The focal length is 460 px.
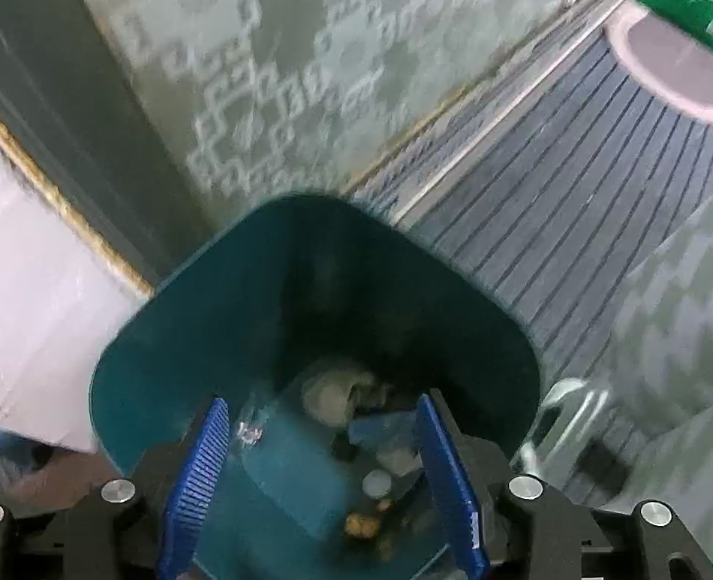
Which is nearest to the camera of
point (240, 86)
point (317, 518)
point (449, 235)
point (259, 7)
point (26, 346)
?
point (26, 346)

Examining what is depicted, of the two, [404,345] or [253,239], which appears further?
[404,345]

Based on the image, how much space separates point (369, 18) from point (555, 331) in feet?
1.411

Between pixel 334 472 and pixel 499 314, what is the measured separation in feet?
1.006

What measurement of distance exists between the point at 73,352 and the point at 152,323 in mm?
57

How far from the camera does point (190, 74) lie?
0.790ft

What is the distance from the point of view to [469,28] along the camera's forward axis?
452 millimetres

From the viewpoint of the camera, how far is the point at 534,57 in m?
0.620

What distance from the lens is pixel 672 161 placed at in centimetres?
65.3

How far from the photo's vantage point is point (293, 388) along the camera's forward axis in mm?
519

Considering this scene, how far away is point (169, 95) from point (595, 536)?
283mm

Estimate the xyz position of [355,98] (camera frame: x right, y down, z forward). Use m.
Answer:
(0.001, -0.170, 0.385)

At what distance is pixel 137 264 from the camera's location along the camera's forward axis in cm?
27.6

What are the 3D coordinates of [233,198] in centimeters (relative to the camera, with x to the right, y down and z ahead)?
(-9.7, -7.2, 35.1)

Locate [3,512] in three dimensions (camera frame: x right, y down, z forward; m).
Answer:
(-0.063, 0.041, 0.058)

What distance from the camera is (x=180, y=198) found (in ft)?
0.967

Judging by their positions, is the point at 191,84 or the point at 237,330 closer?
the point at 191,84

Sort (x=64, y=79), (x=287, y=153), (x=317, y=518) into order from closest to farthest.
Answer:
(x=64, y=79), (x=287, y=153), (x=317, y=518)

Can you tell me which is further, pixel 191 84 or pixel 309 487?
pixel 309 487

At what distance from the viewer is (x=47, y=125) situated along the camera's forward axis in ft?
0.564

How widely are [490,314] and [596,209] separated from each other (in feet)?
1.550

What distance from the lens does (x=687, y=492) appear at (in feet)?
0.438

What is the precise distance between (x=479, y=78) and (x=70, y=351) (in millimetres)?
564
